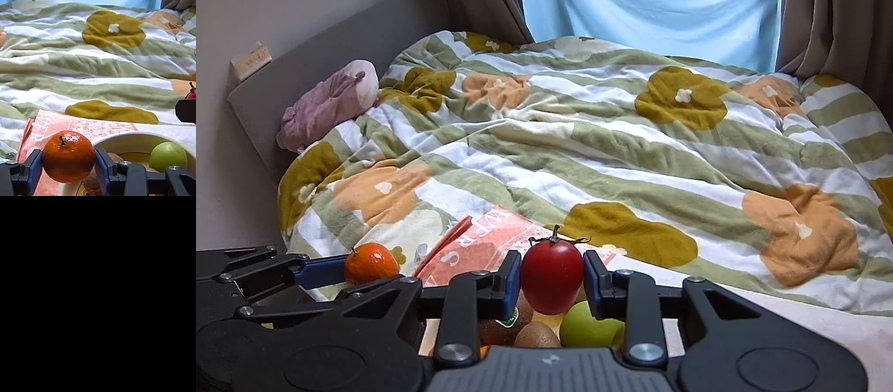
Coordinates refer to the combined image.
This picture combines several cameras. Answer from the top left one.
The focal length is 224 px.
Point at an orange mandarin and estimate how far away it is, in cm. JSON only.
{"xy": [68, 156], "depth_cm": 13.3}
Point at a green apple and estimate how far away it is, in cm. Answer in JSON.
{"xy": [168, 156], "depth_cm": 24.5}
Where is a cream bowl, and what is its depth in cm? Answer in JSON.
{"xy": [135, 137], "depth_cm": 29.4}
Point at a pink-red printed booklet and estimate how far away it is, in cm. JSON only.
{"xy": [39, 135], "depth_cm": 34.1}
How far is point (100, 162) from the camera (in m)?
0.13
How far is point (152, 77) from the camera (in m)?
0.71
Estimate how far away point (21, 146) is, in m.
0.32
